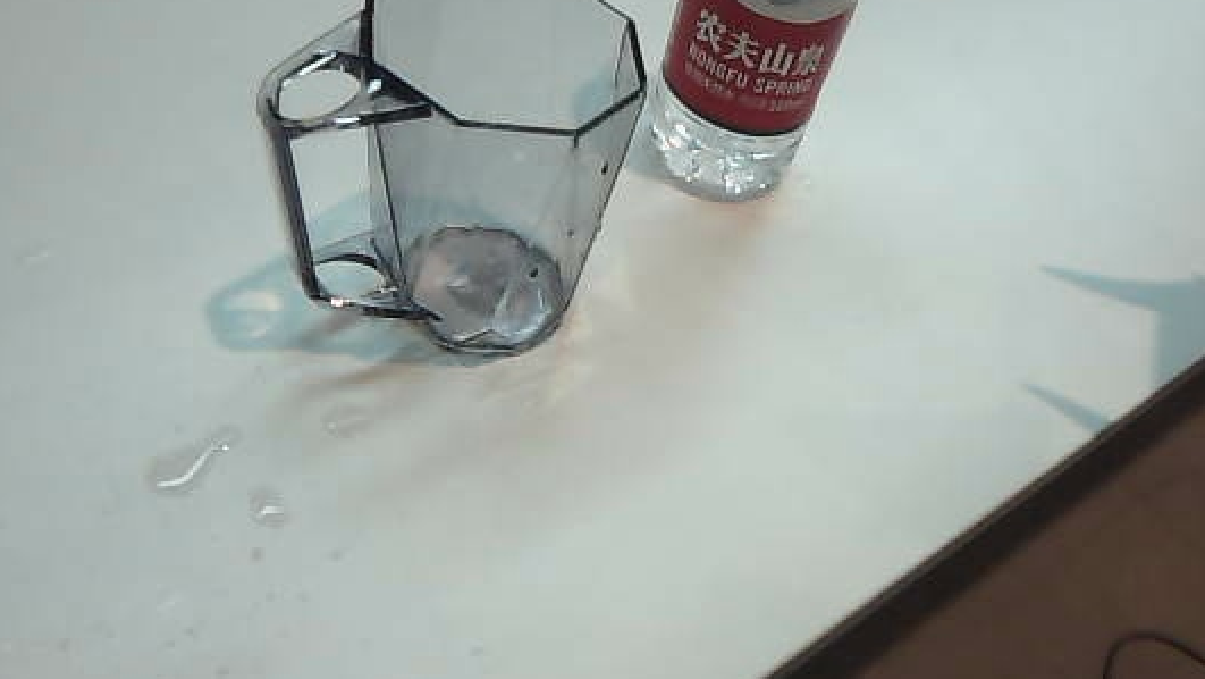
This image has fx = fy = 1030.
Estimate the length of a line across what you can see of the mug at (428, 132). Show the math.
Physical size: about 10.0 cm
Opposite edges: (265, 75), (607, 196)
Apparent size = sqrt((607 - 265)^2 + (196 - 75)^2) = 363 px
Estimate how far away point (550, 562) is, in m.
0.312
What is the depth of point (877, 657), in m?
0.346
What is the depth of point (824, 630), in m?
0.319
